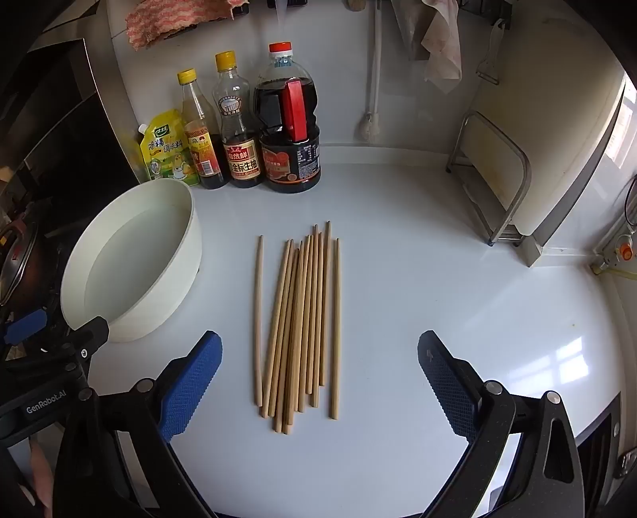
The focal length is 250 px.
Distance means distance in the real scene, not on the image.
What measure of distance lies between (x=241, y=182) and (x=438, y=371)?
1.443 feet

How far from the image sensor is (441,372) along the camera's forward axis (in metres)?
0.082

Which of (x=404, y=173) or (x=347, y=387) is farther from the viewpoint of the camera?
(x=404, y=173)

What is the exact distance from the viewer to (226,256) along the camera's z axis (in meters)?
0.346

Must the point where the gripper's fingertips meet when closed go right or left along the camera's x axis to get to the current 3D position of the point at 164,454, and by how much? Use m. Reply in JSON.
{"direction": "left", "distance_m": 0.041}

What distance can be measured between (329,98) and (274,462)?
54.5 cm

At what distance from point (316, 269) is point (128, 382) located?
0.314 metres

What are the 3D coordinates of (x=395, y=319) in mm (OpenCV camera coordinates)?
(93, 59, 288)

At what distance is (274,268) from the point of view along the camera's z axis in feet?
1.090

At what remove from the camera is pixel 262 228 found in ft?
1.229

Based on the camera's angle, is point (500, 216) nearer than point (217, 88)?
No

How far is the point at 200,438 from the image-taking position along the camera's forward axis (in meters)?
0.207

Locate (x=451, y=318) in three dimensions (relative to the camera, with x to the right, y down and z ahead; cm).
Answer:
(17.2, 6.1, 28.5)

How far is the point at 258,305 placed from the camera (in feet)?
0.982

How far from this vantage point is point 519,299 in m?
0.293

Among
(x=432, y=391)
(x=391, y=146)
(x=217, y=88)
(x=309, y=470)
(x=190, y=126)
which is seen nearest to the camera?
(x=309, y=470)

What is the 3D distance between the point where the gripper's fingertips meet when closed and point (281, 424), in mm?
161

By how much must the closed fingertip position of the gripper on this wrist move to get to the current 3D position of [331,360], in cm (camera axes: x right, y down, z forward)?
(1.1, 6.3, 13.4)

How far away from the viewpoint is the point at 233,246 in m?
0.357

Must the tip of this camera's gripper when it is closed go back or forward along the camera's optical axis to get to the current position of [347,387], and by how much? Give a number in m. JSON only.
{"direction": "forward", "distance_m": 0.116}

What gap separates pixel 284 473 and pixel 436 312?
26.4 centimetres

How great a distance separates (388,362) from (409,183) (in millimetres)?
339

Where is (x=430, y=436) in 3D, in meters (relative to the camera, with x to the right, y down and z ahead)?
(0.122, 0.182, 0.207)

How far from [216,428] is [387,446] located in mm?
188

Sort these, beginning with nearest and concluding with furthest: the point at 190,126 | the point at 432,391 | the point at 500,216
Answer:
the point at 432,391 < the point at 190,126 < the point at 500,216

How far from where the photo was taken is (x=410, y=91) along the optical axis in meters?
0.337

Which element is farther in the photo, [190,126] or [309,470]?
[190,126]
